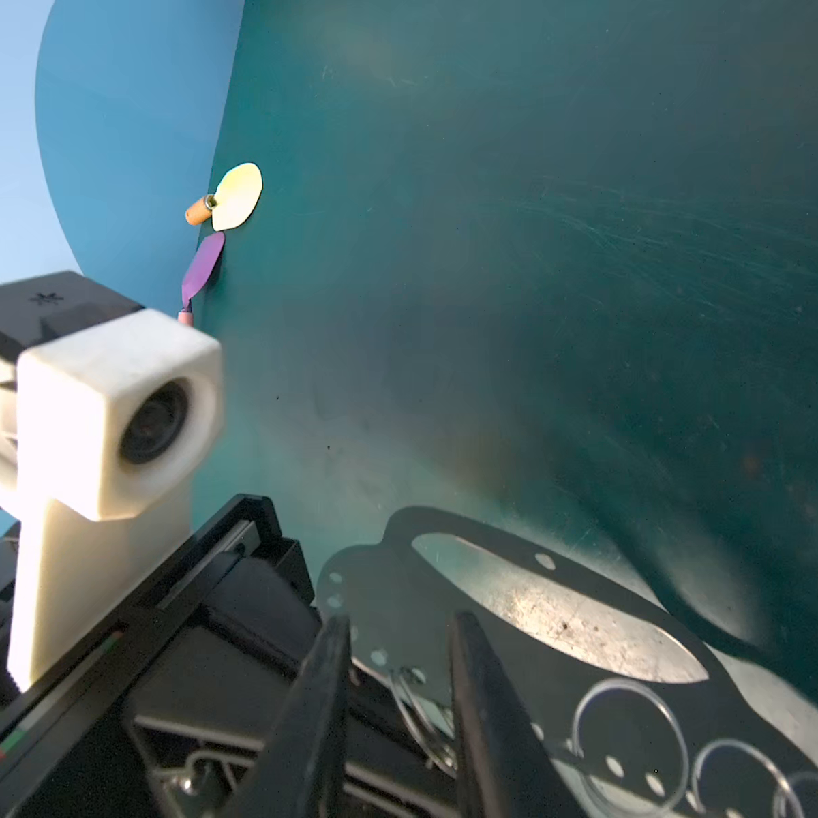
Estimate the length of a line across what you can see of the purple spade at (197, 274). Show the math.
Physical span ≈ 9.4 cm
Edge pixels: (183, 303), (219, 232)
Span in pixels = √((219 − 183)² + (303 − 232)²) = 80 px
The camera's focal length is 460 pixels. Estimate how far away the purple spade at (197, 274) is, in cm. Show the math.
Distance = focal length × physical span ÷ span in pixels = 460 × 9.4 ÷ 80 = 54.0 cm
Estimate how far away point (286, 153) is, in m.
0.470
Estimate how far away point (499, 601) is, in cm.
22.7
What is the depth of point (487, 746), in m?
0.063
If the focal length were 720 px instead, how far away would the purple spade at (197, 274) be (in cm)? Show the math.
Distance = focal length × physical span ÷ span in pixels = 720 × 9.4 ÷ 80 = 84.6 cm
